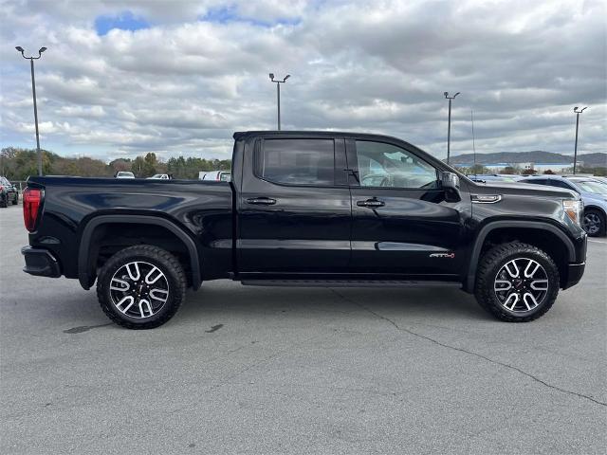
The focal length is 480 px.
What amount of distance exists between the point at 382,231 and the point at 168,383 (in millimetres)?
2407

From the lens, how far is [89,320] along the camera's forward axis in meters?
5.00

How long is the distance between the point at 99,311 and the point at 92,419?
257 centimetres

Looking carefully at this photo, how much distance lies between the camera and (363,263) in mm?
4758

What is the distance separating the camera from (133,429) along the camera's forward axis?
9.43 ft

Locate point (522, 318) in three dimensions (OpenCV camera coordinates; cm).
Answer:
(222, 92, 485)

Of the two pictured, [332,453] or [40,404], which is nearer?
[332,453]

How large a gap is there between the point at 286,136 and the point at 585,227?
10.7m

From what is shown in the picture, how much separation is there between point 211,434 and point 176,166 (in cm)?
6703

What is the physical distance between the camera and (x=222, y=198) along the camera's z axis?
4.66m

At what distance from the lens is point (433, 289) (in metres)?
6.36

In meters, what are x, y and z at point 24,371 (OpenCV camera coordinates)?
(-2.17, 1.12, 3.72)

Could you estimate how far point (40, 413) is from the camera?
10.1 feet

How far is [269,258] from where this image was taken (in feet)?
15.5

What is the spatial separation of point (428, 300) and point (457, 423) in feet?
9.62

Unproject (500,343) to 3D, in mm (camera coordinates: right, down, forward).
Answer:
(1772, 1046, 4305)

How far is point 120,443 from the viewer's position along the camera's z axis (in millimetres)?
2736

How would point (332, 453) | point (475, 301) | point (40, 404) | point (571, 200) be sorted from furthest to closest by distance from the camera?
point (475, 301)
point (571, 200)
point (40, 404)
point (332, 453)

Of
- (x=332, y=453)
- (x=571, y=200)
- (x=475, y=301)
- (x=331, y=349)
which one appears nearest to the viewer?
(x=332, y=453)

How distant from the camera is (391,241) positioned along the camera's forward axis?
4.73m

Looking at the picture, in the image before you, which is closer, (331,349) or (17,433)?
(17,433)

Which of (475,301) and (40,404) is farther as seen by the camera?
(475,301)

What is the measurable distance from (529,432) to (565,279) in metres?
2.67
